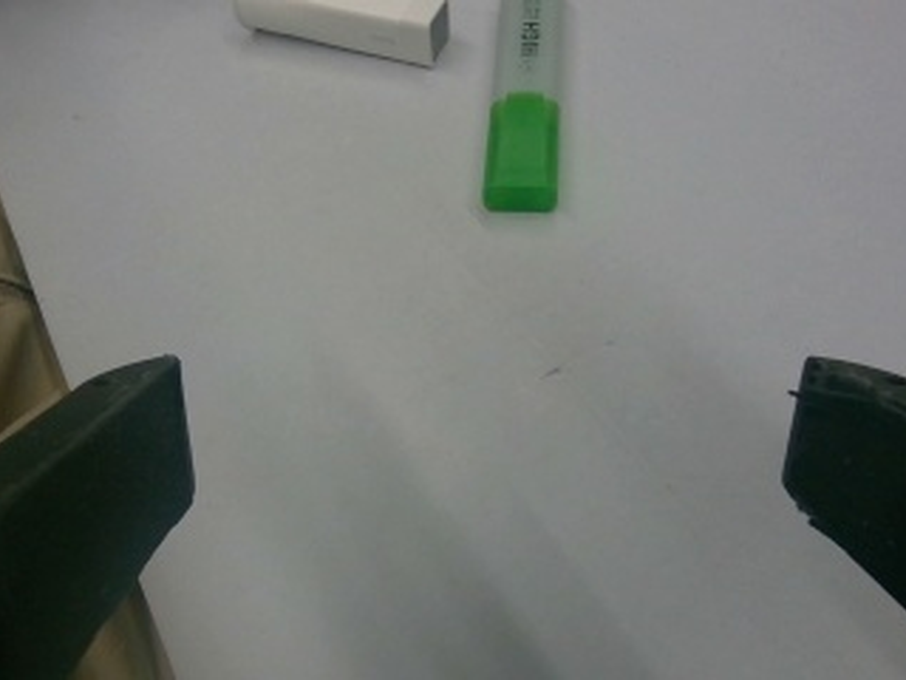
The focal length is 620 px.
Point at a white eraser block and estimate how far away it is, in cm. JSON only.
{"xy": [397, 29], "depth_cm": 23.2}
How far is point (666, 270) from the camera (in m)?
0.18
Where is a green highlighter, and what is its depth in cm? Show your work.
Pixel: (522, 131)
Edge pixels: (493, 105), (558, 107)
Size in pixels = √((558 − 493)² + (107 − 105)²) = 65 px
Real size ≈ 2.2 cm
Distance = focal length × real size / size in pixels = 620 × 2.2 / 65 = 21.0 cm
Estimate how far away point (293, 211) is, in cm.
21.1
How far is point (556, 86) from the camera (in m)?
0.21
